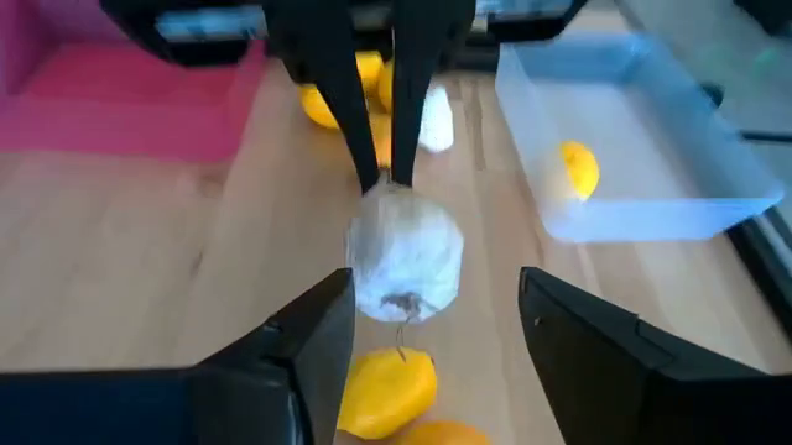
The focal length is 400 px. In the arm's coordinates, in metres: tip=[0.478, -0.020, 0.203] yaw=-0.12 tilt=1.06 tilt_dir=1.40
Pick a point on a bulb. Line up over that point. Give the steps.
Bulb: at (406, 252)
Going straight down, the gripper lands at: (386, 429)
Error right in the image: about -0.005 m, ignoring height (the point only appears right of the landing spot because of the viewpoint)
Error up in the image: about 0.018 m
Image right, in the arm's axes = (cos(yaw), sin(yaw)) = (cos(-0.12), sin(-0.12)) = (0.993, -0.120)
Image up, in the arm's axes = (-sin(yaw), cos(yaw)) = (0.120, 0.993)
Move = error right * image right + error up * image up = -0.005 * (0.993, -0.120) + 0.018 * (0.120, 0.993) = (-0.003, 0.018) m
Goal = tip + move = (0.478, -0.020) + (-0.003, 0.018) = (0.475, -0.002) m
Distance to move = sqrt((-0.003)^2 + 0.018^2) = 0.018 m
Lined up before the move (within 0.02 m)? 0.018 < 0.02, so yes
